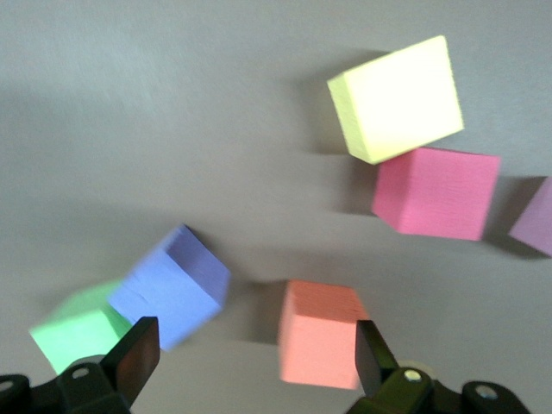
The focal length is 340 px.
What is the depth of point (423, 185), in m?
0.225
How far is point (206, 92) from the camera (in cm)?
25.9
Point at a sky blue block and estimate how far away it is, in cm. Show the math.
Position in the image: (177, 285)
Opposite edges: (142, 259), (204, 323)
Size in the image = sqrt((204 - 142)^2 + (323 - 259)^2) = 89 px
Real size: about 6.5 cm
Distance from the camera = focal length * real size / size in the image = 340 * 6.5 / 89 = 24.8 cm
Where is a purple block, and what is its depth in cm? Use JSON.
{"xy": [531, 228], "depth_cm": 28.1}
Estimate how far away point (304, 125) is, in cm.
26.9
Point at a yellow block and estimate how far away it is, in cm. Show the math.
Position in the image: (395, 101)
Opposite edges: (383, 57), (416, 147)
Size in the image = sqrt((416 - 383)^2 + (147 - 57)^2) = 96 px
Real size: about 6.1 cm
Distance from the camera = focal length * real size / size in the image = 340 * 6.1 / 96 = 21.6 cm
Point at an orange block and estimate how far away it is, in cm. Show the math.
Position in the image: (321, 314)
Opposite edges: (315, 384), (328, 284)
Size in the image = sqrt((328 - 315)^2 + (384 - 284)^2) = 101 px
Real size: about 8.2 cm
Distance from the camera = focal length * real size / size in the image = 340 * 8.2 / 101 = 27.6 cm
